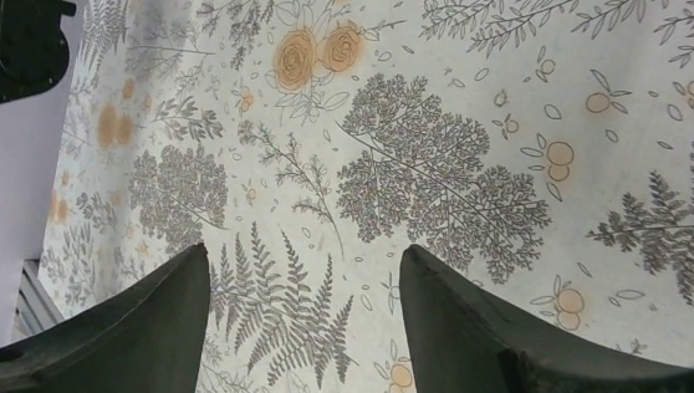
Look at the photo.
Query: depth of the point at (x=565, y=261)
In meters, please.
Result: Depth: 0.224 m.
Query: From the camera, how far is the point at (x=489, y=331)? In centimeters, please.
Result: Close to 8.6 cm.
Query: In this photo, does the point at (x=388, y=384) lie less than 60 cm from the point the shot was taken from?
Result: yep
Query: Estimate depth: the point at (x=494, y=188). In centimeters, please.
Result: Its depth is about 24.6 cm.
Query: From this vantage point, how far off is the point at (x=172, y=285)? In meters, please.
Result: Around 0.109 m.
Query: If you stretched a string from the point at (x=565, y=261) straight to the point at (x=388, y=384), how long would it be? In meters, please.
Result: It comes to 0.111 m.
